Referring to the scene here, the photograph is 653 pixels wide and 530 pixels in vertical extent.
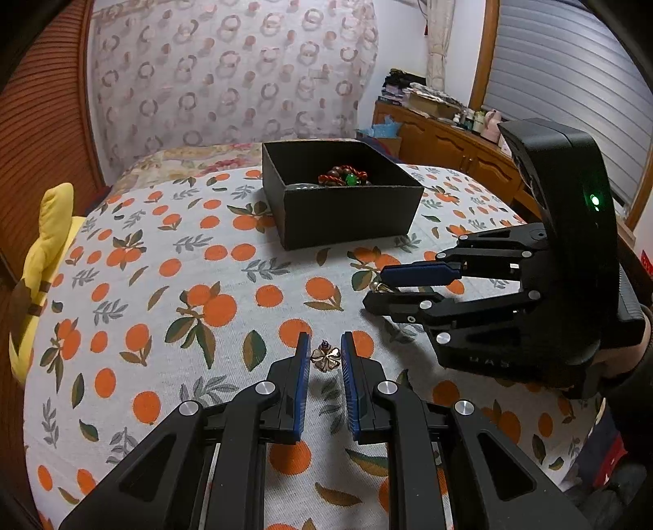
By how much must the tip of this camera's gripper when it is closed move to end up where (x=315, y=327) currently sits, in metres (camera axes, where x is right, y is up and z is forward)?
(-0.007, 0.002, 0.031)

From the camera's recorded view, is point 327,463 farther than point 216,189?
No

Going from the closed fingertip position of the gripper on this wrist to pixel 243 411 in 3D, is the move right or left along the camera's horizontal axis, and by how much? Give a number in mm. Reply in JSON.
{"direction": "left", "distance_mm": 26}

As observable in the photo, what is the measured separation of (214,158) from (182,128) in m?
0.903

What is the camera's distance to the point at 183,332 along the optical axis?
14.4 cm

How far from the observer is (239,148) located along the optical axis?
1165mm

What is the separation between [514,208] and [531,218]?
0.472ft

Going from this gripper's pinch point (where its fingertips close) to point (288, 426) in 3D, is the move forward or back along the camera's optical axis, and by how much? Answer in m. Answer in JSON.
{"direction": "back", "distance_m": 0.063}

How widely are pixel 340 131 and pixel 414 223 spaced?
2133 millimetres

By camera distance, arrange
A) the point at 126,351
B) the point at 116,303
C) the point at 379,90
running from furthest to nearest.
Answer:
1. the point at 379,90
2. the point at 116,303
3. the point at 126,351

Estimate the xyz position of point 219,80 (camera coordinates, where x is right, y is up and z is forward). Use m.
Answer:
(-0.795, 1.476, 1.320)

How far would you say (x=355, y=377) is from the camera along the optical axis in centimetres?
8.7

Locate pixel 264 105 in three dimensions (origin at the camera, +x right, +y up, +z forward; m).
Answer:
(-0.489, 1.370, 1.619)

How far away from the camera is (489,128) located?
3.995ft

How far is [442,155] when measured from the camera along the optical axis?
1.449 metres

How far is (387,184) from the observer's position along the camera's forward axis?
0.255 m

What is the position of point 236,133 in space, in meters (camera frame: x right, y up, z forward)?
(-0.727, 1.169, 1.697)

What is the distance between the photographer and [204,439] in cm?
6.1

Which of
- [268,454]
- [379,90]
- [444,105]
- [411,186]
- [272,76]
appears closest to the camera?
[268,454]

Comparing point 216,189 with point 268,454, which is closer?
point 268,454

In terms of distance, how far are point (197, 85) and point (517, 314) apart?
2.138 meters

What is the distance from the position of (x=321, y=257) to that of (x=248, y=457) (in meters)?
0.172

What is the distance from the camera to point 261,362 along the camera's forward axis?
0.459 ft

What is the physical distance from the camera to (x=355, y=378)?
87mm

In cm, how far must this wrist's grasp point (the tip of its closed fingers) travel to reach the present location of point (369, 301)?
5.1

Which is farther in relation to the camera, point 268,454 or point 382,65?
point 382,65

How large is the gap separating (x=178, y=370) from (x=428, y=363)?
159 mm
